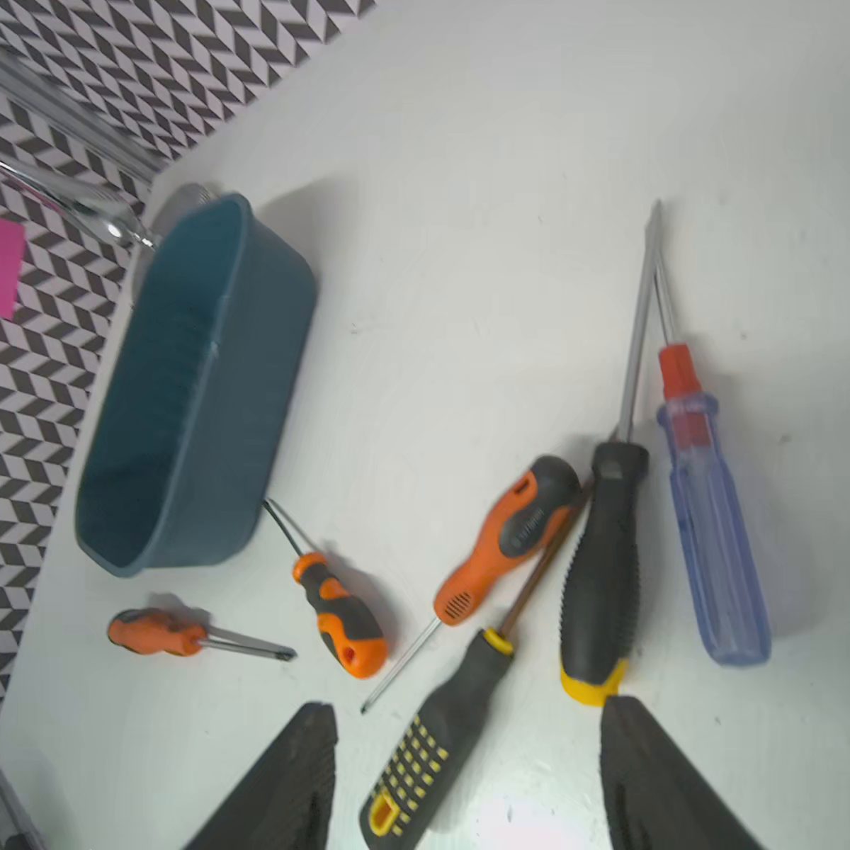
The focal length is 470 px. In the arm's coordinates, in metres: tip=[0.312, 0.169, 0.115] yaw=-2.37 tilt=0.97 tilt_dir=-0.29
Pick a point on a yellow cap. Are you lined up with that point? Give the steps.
Yellow cap: pixel (588, 692)
Spot straight below the gripper: (589, 682)
Gap right in the image ≈ -0.002 m
Gap up in the image ≈ -0.004 m
Image right, in the arm's axes = (cos(yaw), sin(yaw)) = (cos(-2.37), sin(-2.37)) = (-0.717, -0.697)
Image up, in the arm's axes = (-sin(yaw), cos(yaw)) = (0.697, -0.717)
Move = gap right × image right + gap up × image up = -0.002 × (-0.717, -0.697) + (-0.004) × (0.697, -0.717) = (-0.001, 0.004) m
New position = tip + move = (0.312, 0.169) + (-0.001, 0.004) = (0.311, 0.173) m
Distance to move = √((-0.001)² + 0.004²) = 0.004 m
Lined up (within 0.02 m)? 0.004 < 0.02, so yes
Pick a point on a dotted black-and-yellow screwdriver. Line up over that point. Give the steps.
Dotted black-and-yellow screwdriver: pixel (414, 766)
Spot straight below the gripper: (589, 682)
Gap right in the image ≈ -0.074 m
Gap up in the image ≈ -0.033 m
Image right, in the arm's axes = (cos(yaw), sin(yaw)) = (cos(-2.37), sin(-2.37)) = (-0.717, -0.697)
Image up, in the arm's axes = (-sin(yaw), cos(yaw)) = (0.697, -0.717)
Move = gap right × image right + gap up × image up = -0.074 × (-0.717, -0.697) + (-0.033) × (0.697, -0.717) = (0.030, 0.075) m
New position = tip + move = (0.312, 0.169) + (0.030, 0.075) = (0.342, 0.244) m
Distance to move = √(0.030² + 0.075²) = 0.081 m
Lined up before moving (within 0.02 m)? 0.081 ≥ 0.02, so no
